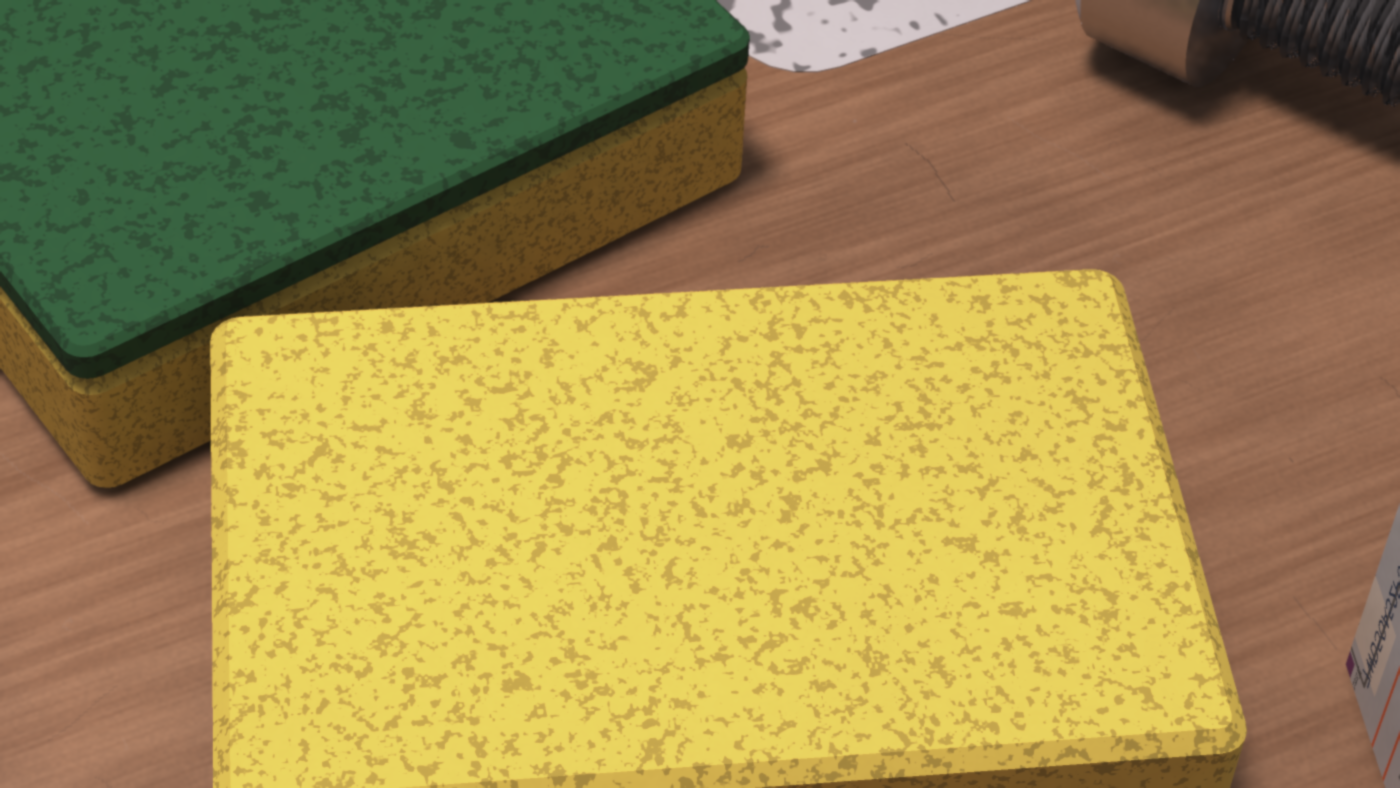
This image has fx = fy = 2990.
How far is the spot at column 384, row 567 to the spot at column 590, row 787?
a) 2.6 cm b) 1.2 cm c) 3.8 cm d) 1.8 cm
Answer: c
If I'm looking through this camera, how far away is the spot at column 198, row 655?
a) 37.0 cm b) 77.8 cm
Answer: a
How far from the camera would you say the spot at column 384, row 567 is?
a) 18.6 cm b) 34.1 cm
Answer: b
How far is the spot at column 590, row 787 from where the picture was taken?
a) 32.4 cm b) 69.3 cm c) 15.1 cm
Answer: a
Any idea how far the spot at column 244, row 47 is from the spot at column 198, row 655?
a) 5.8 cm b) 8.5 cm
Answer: b
